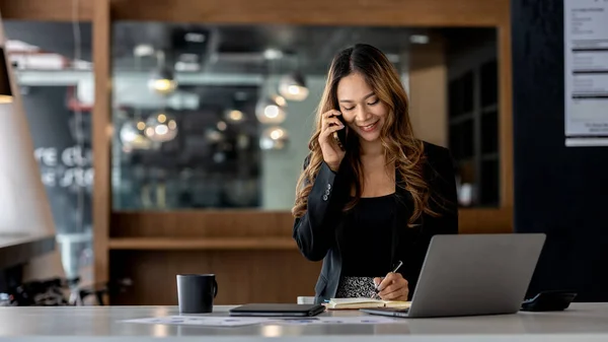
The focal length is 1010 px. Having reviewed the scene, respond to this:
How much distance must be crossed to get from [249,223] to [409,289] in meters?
3.31

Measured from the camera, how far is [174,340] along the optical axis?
179 centimetres

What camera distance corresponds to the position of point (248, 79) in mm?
8156

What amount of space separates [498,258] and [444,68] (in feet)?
17.3

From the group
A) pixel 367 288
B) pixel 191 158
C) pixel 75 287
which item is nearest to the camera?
pixel 367 288

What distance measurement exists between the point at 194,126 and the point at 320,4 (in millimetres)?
2163

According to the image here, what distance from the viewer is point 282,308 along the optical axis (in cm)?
220

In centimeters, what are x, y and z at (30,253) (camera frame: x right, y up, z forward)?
(-129, -39, 477)

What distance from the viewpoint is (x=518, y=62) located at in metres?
4.52

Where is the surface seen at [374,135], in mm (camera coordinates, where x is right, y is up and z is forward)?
(215, 108, 3078)

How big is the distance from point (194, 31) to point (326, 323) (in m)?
5.14

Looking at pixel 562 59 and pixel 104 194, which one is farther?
pixel 104 194

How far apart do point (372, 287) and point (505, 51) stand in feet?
12.4

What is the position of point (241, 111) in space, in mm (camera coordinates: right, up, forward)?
(-513, 492, 8289)

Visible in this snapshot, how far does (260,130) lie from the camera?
8234mm

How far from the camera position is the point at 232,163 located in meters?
8.34

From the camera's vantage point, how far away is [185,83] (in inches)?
313

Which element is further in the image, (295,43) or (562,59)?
(295,43)

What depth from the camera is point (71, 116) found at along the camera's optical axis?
474 inches

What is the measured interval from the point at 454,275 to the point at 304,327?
0.36 m

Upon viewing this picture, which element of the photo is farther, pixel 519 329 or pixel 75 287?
pixel 75 287

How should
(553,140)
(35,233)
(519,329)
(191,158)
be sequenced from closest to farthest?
(519,329) → (553,140) → (35,233) → (191,158)

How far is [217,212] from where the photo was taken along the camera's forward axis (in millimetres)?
6320
